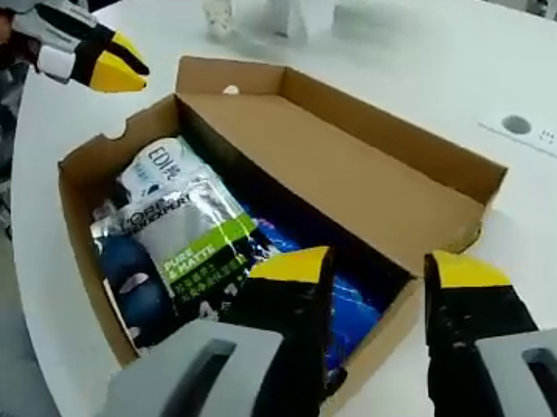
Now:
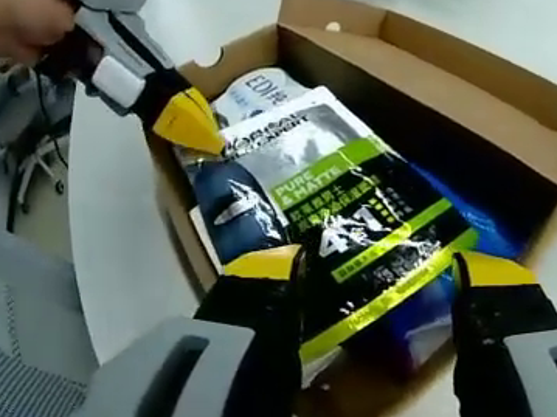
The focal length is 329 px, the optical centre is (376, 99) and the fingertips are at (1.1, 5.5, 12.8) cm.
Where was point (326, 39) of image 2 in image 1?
[218, 109]
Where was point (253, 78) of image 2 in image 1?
[155, 149]
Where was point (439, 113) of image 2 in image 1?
[300, 196]
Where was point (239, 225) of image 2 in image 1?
[138, 294]
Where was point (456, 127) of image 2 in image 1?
[314, 211]
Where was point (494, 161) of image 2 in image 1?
[349, 242]
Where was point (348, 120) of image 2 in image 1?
[224, 199]
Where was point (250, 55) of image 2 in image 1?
[152, 126]
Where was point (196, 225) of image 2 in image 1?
[107, 291]
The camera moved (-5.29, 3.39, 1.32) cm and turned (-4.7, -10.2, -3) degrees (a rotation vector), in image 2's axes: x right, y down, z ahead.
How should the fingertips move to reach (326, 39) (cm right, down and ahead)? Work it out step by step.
Match in image 1: (218, 109)
Lens distortion: too large to triangulate
Estimated depth ≈ 29.7 cm
Right of the camera = (x - centre x) × depth / focal length = (326 - 376) × 29.7 / 329 = -4.5 cm
Down from the camera = (y - centre y) × depth / focal length = (39 - 99) × 29.7 / 329 = -5.4 cm
Offset = (right, down, depth) - fingertips = (-4.5, -5.4, 29.7) - (1.1, 5.5, 12.8) = (-5.6, -10.9, 16.9) cm
Between the fingers? no
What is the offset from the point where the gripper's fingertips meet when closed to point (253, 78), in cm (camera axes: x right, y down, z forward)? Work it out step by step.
Match in image 1: (155, 149)
Lens distortion: too large to triangulate
Estimated depth ≈ 28.1 cm
Right of the camera ≈ -11.1 cm
Down from the camera ≈ -1.9 cm
Offset = (right, down, depth) - fingertips = (-11.1, -1.9, 28.1) - (1.1, 5.5, 12.8) = (-12.2, -7.4, 15.3) cm
Between the fingers? no
